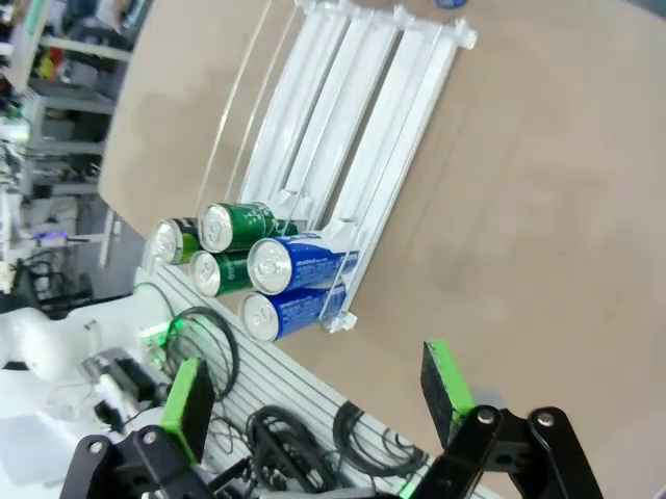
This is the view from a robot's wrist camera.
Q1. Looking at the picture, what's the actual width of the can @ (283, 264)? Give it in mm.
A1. 47mm

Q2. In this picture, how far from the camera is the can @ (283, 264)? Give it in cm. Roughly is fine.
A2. 33cm

